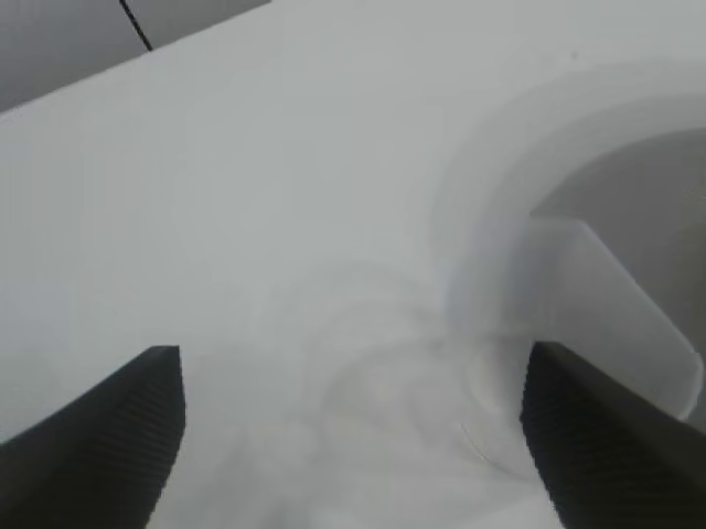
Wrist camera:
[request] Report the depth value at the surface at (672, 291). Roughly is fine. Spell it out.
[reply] Two hundred forty-seven millimetres
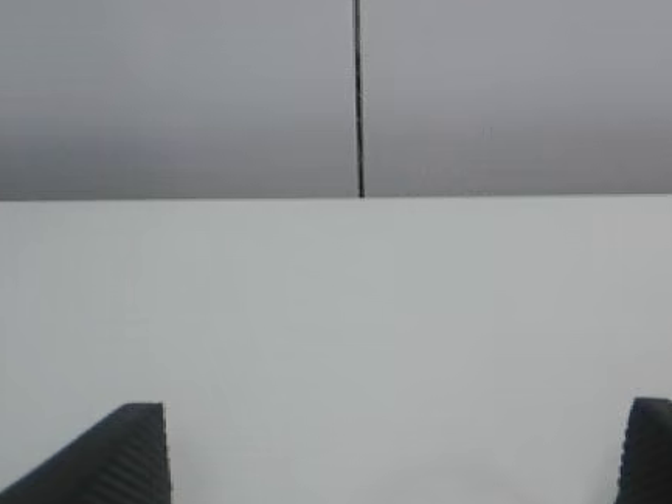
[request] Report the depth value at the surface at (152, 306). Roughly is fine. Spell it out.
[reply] Four hundred eighteen millimetres
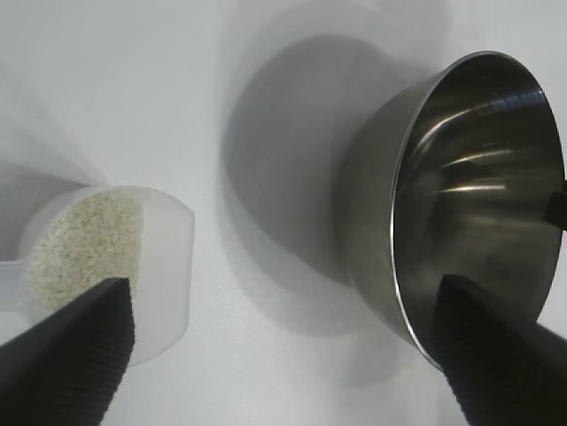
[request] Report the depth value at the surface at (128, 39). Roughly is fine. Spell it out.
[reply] Two hundred sixty-five millimetres
